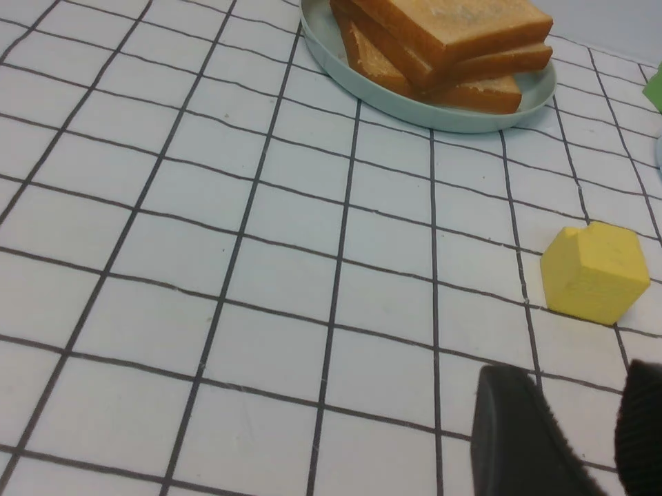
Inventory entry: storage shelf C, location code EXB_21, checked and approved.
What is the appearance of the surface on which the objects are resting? White with a black grid pattern
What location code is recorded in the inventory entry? EXB_21
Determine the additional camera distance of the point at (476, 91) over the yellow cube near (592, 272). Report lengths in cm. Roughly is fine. The gap is 12 cm.
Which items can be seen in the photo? Sliced bread on a pale green plate, a yellow block, part of a green object and black gripper fingers
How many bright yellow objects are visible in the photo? One
